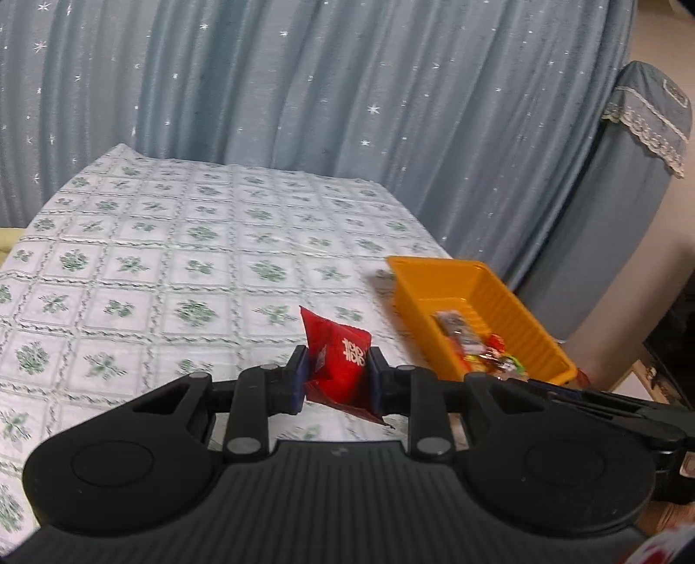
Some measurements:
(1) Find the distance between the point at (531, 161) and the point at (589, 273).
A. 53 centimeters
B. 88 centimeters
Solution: A. 53 centimeters
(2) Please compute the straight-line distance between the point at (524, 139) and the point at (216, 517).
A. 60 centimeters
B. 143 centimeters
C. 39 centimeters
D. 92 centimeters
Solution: B. 143 centimeters
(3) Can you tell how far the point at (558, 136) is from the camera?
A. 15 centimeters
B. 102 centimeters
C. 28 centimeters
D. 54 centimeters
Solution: B. 102 centimeters
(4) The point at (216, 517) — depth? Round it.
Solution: 4 centimeters
